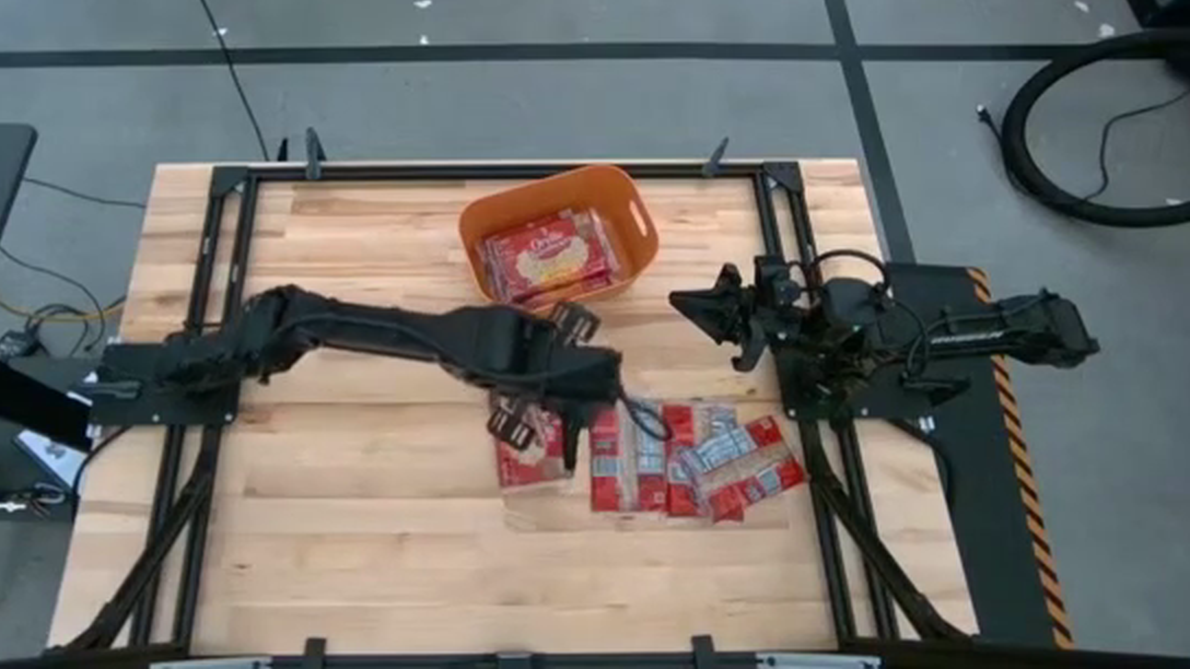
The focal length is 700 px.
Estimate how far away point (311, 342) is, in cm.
66.5
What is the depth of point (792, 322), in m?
0.840
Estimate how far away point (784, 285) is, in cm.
79.8
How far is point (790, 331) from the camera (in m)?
0.842
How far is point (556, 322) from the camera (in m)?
0.807
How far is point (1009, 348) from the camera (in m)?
0.875
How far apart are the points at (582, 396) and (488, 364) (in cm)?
10.8
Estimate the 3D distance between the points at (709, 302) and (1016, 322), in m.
0.358
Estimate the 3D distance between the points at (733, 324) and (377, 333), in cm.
43.1
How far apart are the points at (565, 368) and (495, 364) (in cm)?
7.6
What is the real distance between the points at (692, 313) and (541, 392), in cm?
28.2
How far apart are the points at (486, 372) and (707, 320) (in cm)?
34.9
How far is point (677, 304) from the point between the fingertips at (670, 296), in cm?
1.5
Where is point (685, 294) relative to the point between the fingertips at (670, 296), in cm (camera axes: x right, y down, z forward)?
2.0, -0.3, 0.3
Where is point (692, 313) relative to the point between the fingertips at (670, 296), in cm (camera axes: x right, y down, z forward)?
2.4, 2.1, -1.1
